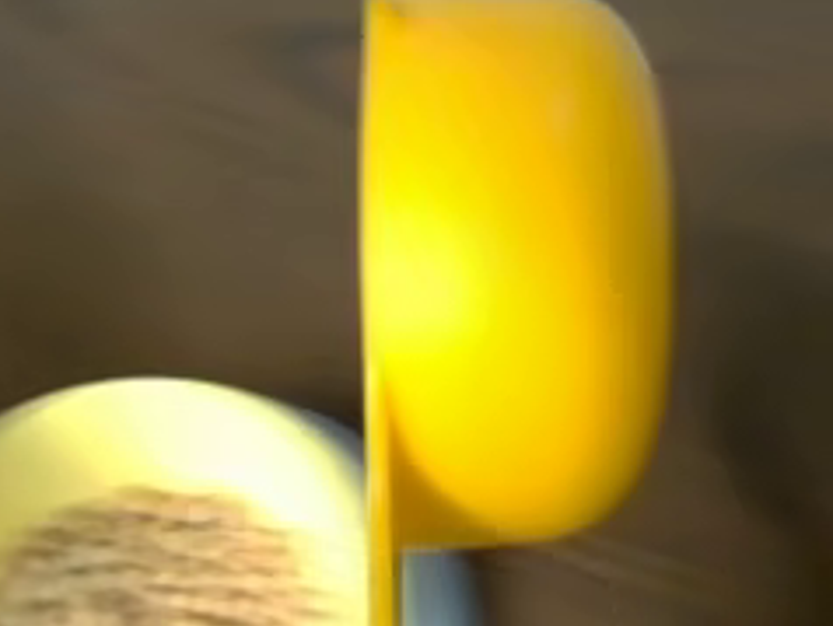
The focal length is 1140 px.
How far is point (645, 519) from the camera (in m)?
0.344
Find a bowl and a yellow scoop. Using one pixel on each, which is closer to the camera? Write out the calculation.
Bowl: at (131, 431), depth ≈ 28.3 cm
Yellow scoop: at (512, 141), depth ≈ 10.2 cm
Compare the depths: 10.2 < 28.3
Closer to the camera: yellow scoop
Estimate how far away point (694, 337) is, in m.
0.370
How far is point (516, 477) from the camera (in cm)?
10.6
